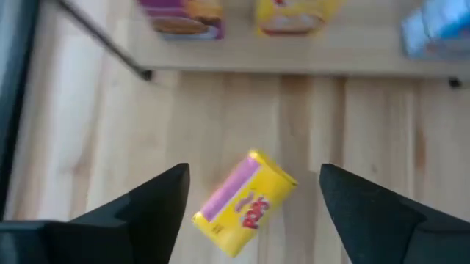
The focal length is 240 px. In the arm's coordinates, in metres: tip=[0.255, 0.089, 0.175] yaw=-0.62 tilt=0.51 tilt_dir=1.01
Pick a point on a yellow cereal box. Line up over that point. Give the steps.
Yellow cereal box: at (258, 185)
Going straight down, the gripper lands at: (253, 174)
Error right in the image ≈ 0.003 m
Error up in the image ≈ -0.008 m
Image right, in the arm's axes = (cos(yaw), sin(yaw)) = (cos(-0.62), sin(-0.62)) = (0.814, -0.581)
Image up, in the arm's axes = (-sin(yaw), cos(yaw)) = (0.581, 0.814)
Move = error right × image right + error up × image up = 0.003 × (0.814, -0.581) + (-0.008) × (0.581, 0.814) = (-0.002, -0.008) m
New position = tip + move = (0.255, 0.089) + (-0.002, -0.008) = (0.253, 0.081) m
Length of the move = √((-0.002)² + (-0.008)²) = 0.008 m
Already lined up (within 0.02 m)? 0.008 < 0.02, so yes
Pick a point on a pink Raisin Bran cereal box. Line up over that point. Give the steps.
Pink Raisin Bran cereal box: at (185, 19)
Going straight down, the gripper lands at: (253, 174)
Error right in the image ≈ -0.065 m
Error up in the image ≈ 0.153 m
Image right, in the arm's axes = (cos(yaw), sin(yaw)) = (cos(-0.62), sin(-0.62)) = (0.814, -0.581)
Image up, in the arm's axes = (-sin(yaw), cos(yaw)) = (0.581, 0.814)
Move = error right × image right + error up × image up = -0.065 × (0.814, -0.581) + 0.153 × (0.581, 0.814) = (0.036, 0.162) m
New position = tip + move = (0.255, 0.089) + (0.036, 0.162) = (0.291, 0.251) m
Length of the move = √(0.036² + 0.162²) = 0.166 m
Already lined up (within 0.02 m)? 0.166 ≥ 0.02, so no
